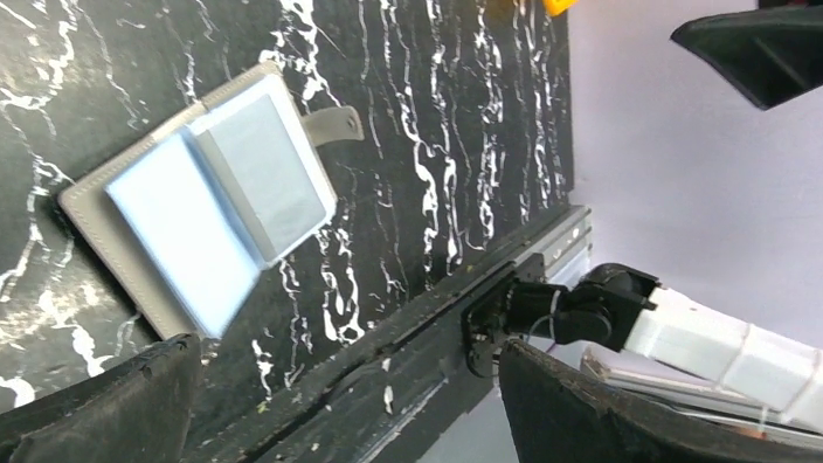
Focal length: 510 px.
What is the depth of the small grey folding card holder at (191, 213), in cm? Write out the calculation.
Actual span ≈ 9.9 cm
Edges: (176, 116), (282, 256)
Span in pixels = √((282 - 176)² + (256 - 116)²) = 176 px
Distance from the camera = focal length · actual span / span in pixels = 510 · 9.9 / 176 = 28.7 cm
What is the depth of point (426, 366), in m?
0.49
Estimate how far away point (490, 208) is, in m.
0.55
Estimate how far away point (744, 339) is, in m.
0.44
